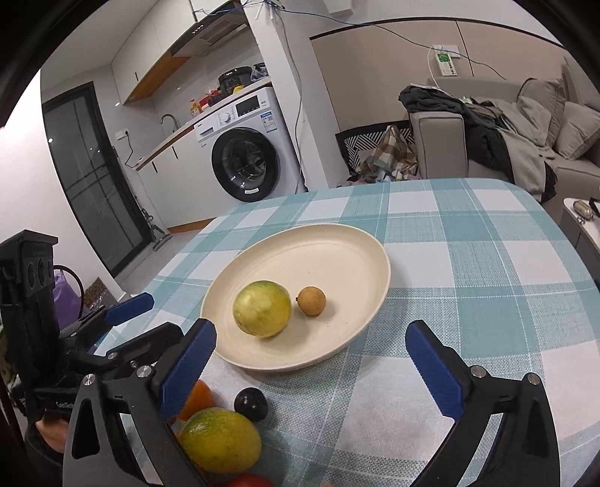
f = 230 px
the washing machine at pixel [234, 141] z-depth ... 119.1cm
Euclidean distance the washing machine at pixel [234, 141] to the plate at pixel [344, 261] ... 127.8cm
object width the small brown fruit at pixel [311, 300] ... 2.6cm
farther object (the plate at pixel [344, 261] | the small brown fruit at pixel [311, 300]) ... the plate
